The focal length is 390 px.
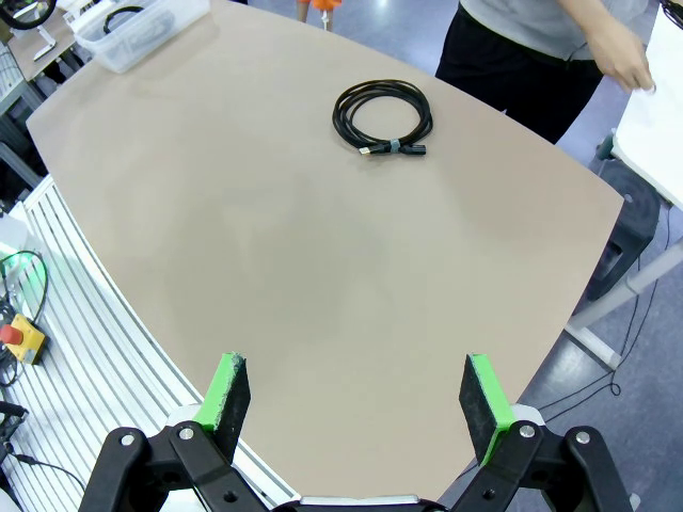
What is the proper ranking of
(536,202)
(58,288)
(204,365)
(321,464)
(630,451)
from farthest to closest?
(630,451)
(58,288)
(536,202)
(204,365)
(321,464)

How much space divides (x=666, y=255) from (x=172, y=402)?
42.54 inches

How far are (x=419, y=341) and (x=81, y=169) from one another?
67.1 cm

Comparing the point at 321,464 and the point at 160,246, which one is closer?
the point at 321,464

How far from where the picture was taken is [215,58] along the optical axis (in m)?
0.686

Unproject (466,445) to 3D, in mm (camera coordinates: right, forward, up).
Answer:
(137, 379, -197)

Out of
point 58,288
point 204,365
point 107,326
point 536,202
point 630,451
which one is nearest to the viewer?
point 204,365

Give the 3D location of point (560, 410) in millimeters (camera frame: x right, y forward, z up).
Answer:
(772, 1148, -507)

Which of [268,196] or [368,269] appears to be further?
[268,196]

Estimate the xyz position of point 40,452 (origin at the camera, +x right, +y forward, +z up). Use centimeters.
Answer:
(-61.1, 54.0, -37.7)

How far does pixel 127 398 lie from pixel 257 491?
0.279m

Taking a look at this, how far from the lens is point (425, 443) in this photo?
38.6 cm

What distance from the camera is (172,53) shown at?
2.355 feet

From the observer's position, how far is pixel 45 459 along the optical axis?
53.4 cm

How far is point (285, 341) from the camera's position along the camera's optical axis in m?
0.445

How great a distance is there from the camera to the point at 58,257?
71.4 cm

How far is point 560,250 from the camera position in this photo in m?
0.459

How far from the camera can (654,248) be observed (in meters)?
1.328

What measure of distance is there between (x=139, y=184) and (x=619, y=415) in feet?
5.319

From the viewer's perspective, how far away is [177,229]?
1.712 feet

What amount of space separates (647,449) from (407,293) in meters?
1.398

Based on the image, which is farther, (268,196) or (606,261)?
(606,261)

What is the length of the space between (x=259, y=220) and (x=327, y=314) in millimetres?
163
